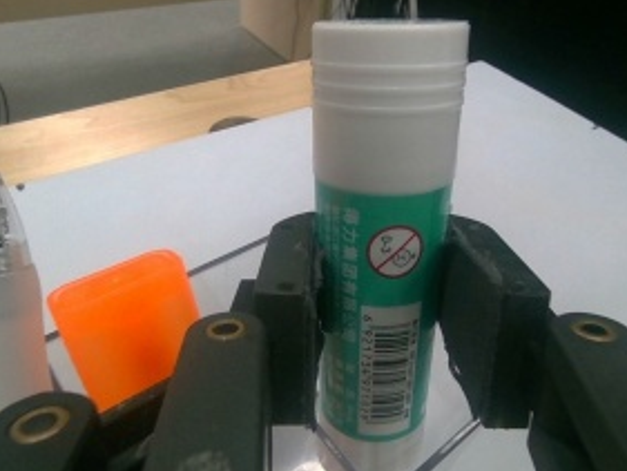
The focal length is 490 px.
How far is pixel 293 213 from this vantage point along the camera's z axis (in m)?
0.283

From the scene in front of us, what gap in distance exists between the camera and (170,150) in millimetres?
314

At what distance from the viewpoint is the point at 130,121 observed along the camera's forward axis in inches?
14.45

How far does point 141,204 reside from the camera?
275mm

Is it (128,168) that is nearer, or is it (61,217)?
(61,217)

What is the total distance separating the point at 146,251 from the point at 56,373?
156mm

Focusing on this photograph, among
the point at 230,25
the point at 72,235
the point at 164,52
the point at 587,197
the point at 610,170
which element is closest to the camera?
the point at 72,235

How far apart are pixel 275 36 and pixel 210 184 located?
1.757 m

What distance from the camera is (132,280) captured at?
89 millimetres

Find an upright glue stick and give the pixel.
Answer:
(389,204)

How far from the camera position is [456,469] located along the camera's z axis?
0.182m

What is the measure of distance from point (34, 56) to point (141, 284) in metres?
2.027

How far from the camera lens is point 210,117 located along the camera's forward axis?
1.256 ft

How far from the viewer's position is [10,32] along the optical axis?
187.7 centimetres

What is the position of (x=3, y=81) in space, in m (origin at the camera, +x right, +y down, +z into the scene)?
(-1.014, -0.504, 1.619)

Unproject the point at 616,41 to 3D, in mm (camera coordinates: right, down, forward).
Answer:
(473, -303, 743)

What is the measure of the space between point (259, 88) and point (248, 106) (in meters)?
0.033

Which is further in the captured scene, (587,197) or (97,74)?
(97,74)
